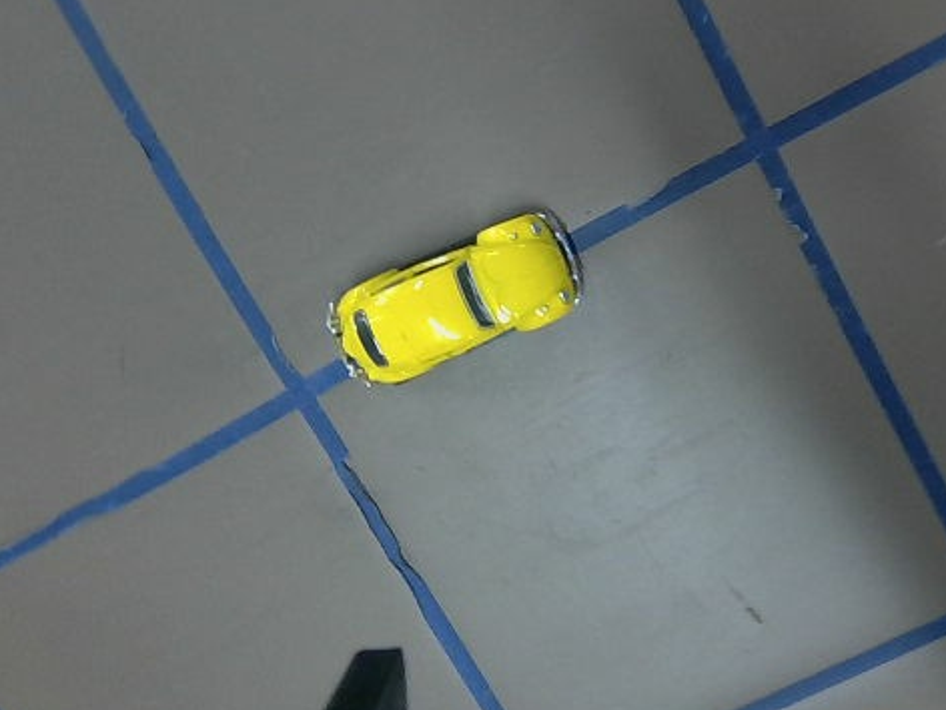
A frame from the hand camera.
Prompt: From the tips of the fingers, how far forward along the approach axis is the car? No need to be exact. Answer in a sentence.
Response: The remaining forward travel before the fingers are even with the car is 9 inches.

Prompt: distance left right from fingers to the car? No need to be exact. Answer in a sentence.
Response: The side-to-side move that centers the gripper on the car is 2 inches left.

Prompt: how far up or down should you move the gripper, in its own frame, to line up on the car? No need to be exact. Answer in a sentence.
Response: In the wrist camera image, the vertical offset of the car from the gripper's pointing line is 2 inches up.

